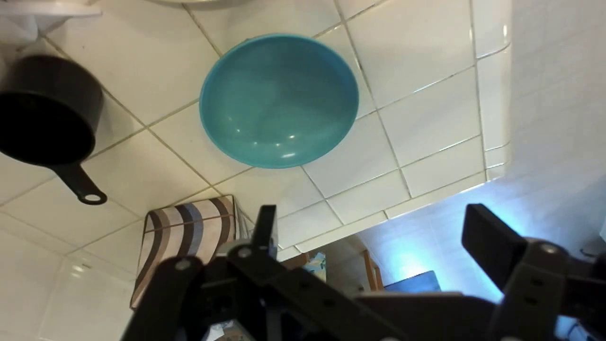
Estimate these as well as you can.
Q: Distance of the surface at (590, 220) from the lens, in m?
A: 2.178 m or so.
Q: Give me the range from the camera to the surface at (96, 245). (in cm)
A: Maybe 49.2 cm.
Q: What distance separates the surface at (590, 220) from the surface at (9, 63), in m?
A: The distance is about 2.801 m.
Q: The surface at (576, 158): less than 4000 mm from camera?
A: Yes
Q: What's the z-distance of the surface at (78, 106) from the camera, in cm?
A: Its depth is about 27.1 cm.
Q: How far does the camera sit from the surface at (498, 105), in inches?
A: That's 16.1 in.
